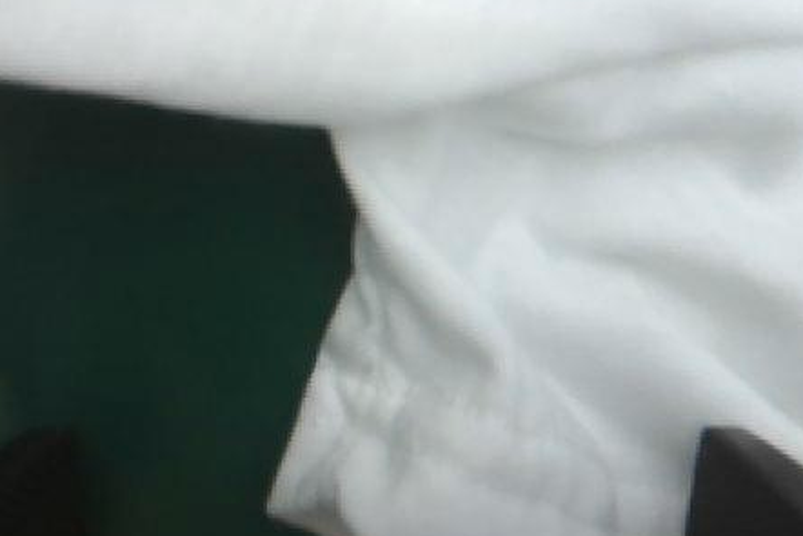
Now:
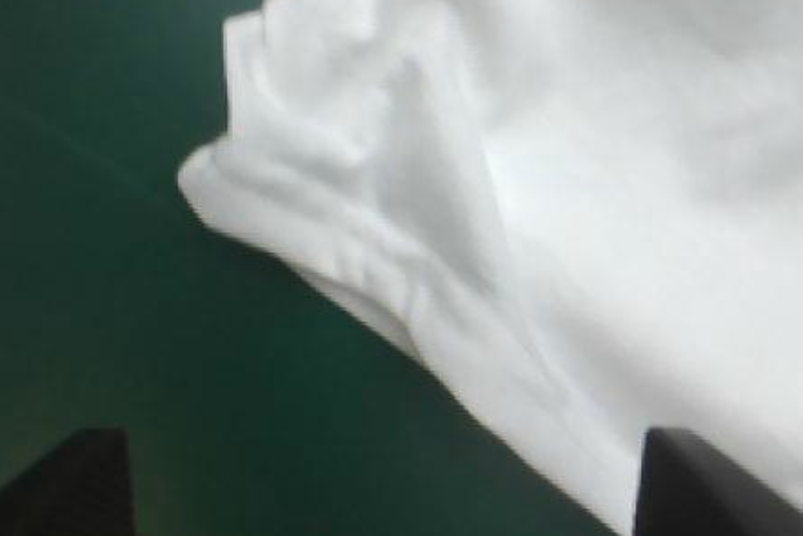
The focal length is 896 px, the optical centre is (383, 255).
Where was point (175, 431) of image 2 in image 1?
out of view
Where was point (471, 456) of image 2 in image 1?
out of view
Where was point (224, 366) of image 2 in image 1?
out of view
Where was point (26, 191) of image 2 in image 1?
out of view
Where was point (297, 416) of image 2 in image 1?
out of view
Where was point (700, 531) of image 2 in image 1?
on the gripper
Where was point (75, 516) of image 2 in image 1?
on the gripper
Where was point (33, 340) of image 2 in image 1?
out of view
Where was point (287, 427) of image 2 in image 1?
out of view
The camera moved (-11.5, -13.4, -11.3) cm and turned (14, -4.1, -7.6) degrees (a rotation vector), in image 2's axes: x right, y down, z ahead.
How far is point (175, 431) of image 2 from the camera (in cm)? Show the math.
Match in image 1: out of view, so can't triangulate
Estimated depth ≈ 21.7 cm
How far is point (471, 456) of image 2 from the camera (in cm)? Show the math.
Match in image 1: out of view, so can't triangulate
Estimated depth ≈ 21.8 cm
